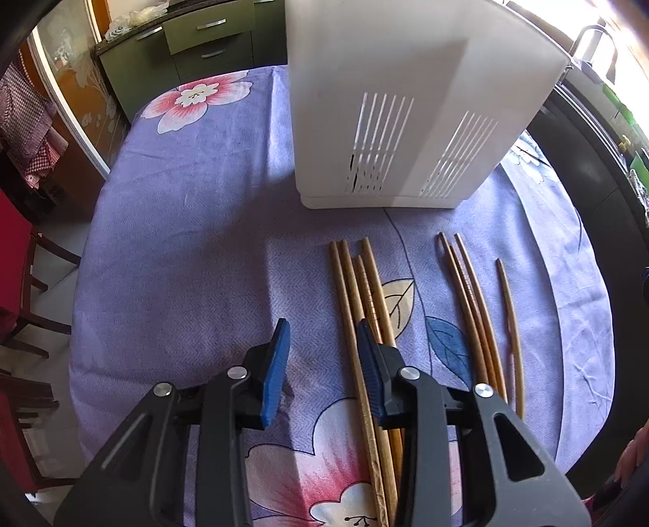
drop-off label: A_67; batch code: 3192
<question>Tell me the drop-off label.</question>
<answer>The drop-off label is A_67.</answer>
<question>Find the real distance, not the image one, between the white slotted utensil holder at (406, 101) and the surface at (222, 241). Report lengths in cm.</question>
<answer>~14.1 cm</answer>
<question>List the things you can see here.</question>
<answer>White slotted container, chopsticks, floral tablecloth, gripper, chairs, green cabinets</answer>
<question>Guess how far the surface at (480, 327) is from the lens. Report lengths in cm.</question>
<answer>Approximately 14.5 cm.</answer>
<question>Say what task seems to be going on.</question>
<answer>The gripper seems to be picking up chopsticks from the table, perhaps to put them in the white container.</answer>
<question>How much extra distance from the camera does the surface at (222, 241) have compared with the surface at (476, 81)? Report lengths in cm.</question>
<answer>9.1 cm more distance.</answer>
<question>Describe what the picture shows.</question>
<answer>A black gripper with blue-tipped jaws reaches over wooden chopsticks lying on a purple floral tablecloth, with a white slotted container behind them.</answer>
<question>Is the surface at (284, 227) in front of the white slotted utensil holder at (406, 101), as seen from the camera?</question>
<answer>No</answer>
